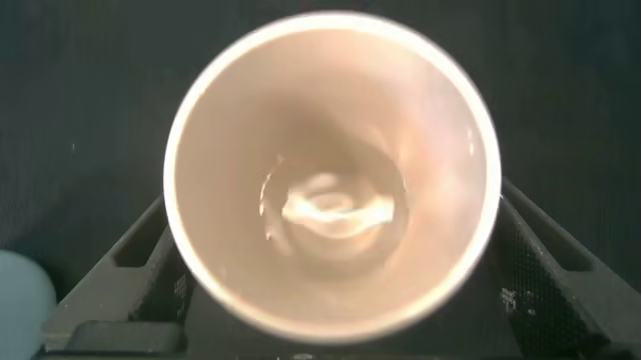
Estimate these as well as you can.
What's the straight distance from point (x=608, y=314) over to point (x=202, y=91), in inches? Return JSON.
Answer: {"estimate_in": 4.0}
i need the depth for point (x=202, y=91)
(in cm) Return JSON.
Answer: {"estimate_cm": 8.1}
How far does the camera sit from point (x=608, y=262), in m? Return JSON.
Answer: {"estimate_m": 0.161}
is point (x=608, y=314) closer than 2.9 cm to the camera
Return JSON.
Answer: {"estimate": false}
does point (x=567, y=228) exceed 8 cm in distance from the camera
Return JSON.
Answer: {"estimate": true}
